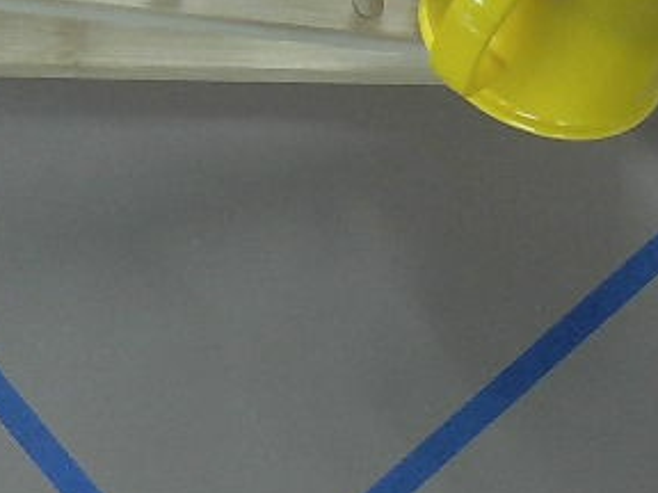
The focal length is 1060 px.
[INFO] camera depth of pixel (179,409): 34.2 centimeters.
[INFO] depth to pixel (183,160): 35.4 centimeters.
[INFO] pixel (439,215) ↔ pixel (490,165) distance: 2.4 centimeters.
